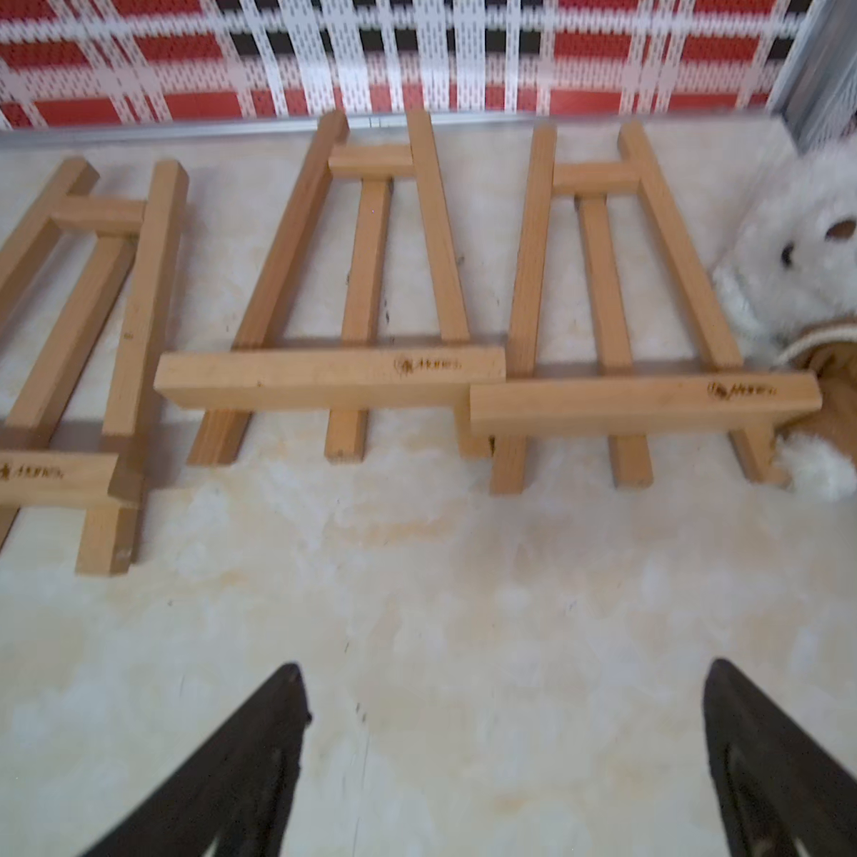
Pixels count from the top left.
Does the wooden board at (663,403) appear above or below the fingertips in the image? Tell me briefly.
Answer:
In the image, the wooden board at (663,403) is above the fingertips.
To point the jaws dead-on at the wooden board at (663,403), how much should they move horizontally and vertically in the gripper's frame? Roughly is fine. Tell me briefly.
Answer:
Move the gripper 0.09 m right and 0.02 m down.
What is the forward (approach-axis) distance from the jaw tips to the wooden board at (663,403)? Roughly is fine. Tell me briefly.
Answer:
Approx. 0.18 m.
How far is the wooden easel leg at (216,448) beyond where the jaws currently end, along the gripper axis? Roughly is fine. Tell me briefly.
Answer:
About 0.18 m.
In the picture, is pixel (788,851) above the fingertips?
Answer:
No.
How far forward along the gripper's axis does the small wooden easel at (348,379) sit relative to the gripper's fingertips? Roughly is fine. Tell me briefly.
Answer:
Approx. 0.18 m.
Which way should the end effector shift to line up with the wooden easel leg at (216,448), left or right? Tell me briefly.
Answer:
Left, judging by the image.
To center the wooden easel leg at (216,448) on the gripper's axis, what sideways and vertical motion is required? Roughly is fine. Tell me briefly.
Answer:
You'd move 0.17 m left and 0.05 m down.
